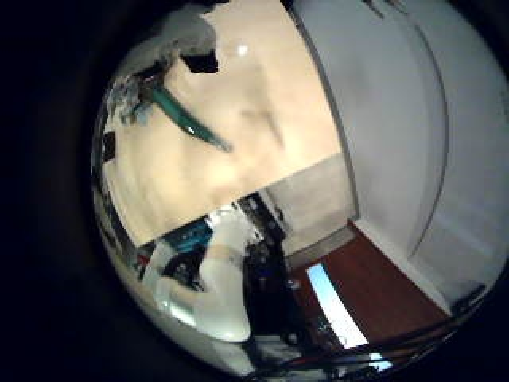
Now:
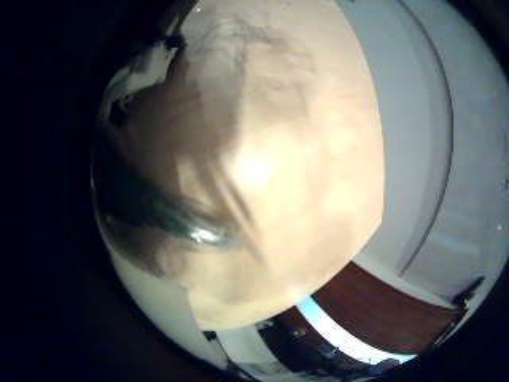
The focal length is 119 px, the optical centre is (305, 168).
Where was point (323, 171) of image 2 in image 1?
[274, 105]
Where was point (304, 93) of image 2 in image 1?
[265, 81]
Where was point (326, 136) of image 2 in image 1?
[275, 93]
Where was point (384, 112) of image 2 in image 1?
[381, 83]
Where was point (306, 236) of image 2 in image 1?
[268, 130]
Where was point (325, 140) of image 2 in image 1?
[274, 95]
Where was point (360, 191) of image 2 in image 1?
[300, 118]
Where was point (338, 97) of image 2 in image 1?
[280, 79]
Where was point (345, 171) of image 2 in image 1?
[287, 106]
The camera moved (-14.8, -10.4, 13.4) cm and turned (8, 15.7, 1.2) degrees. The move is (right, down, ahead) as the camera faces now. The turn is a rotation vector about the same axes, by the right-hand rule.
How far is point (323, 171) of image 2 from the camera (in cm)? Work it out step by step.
Match in image 1: (274, 105)
Lens distortion: too large to triangulate
Depth by eye ≈ 9.1 cm
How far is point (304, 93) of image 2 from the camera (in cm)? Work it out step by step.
Match in image 1: (265, 81)
Lens distortion: too large to triangulate
Depth by eye ≈ 7.3 cm
